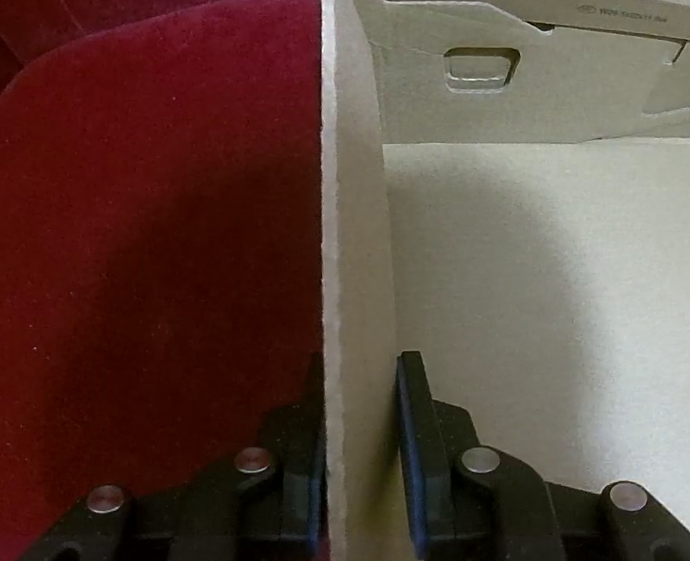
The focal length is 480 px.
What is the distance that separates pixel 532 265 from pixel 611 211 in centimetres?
5.1

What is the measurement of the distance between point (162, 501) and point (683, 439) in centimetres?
20.3

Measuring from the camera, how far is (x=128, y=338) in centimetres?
20.5

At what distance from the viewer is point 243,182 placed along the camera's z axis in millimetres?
228

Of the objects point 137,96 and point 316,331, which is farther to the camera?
point 137,96

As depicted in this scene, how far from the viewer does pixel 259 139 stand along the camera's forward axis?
0.777ft

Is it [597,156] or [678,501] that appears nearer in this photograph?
[678,501]

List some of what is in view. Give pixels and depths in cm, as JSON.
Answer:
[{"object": "box", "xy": [350, 171], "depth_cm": 10.5}, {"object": "chair", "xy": [95, 250], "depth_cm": 22.4}]

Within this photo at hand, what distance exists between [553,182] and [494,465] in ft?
0.55

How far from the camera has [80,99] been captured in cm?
26.9

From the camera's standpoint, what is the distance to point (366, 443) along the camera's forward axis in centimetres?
8.9

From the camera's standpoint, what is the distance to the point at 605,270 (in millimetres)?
193

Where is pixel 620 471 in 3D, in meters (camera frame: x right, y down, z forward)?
(0.114, 0.082, 0.167)

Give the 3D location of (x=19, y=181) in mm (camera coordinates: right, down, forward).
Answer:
(-207, -57, 249)

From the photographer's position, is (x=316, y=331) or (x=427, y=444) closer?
(x=427, y=444)

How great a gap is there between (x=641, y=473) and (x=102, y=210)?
0.945ft

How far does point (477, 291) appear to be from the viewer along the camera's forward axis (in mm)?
197

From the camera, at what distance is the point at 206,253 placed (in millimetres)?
216
